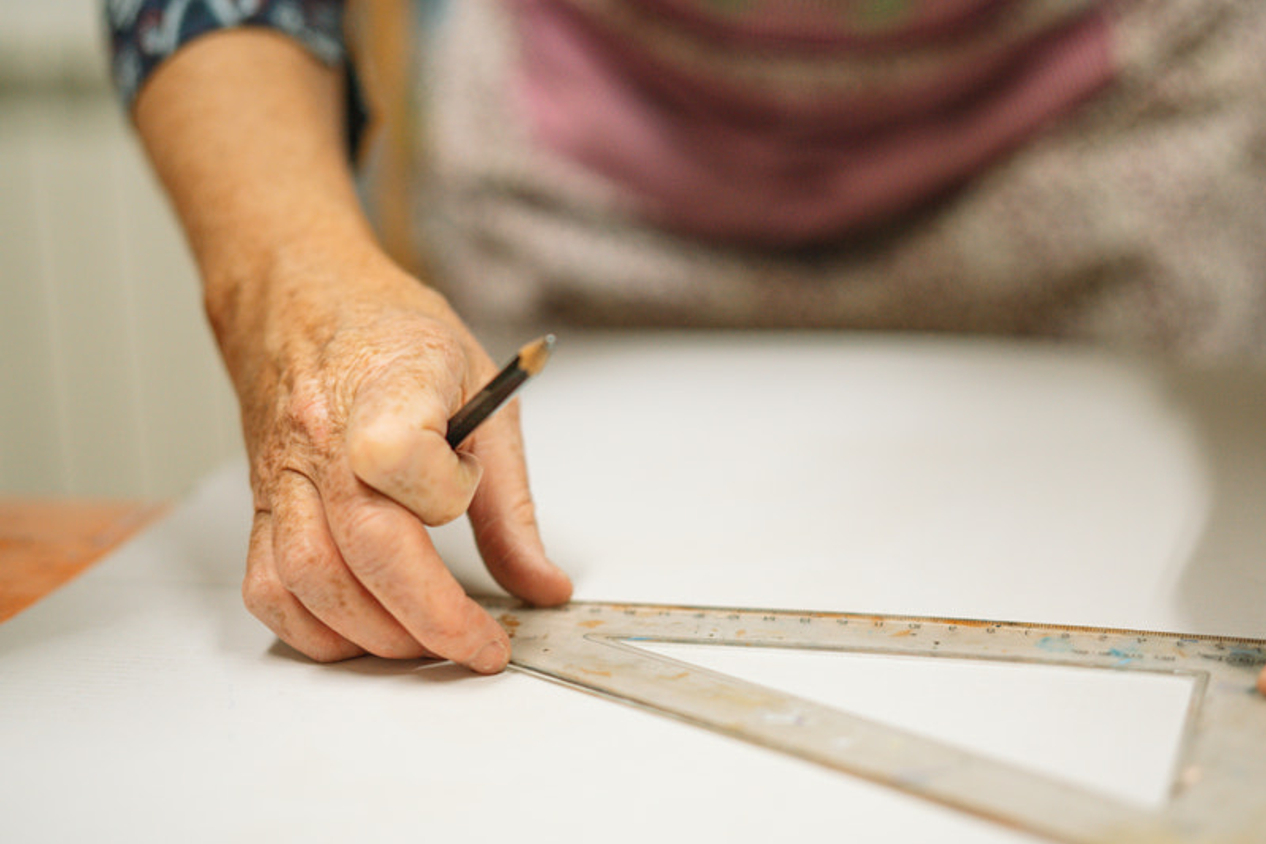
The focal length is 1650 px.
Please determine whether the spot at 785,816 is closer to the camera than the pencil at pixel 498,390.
yes
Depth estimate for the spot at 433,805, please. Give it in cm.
I'd say 41.7 centimeters.
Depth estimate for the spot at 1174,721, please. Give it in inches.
Roughly 17.3 inches.
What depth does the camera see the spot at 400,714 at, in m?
0.459 meters or so.
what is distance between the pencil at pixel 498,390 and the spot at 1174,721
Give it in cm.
Just about 21.0 centimeters.
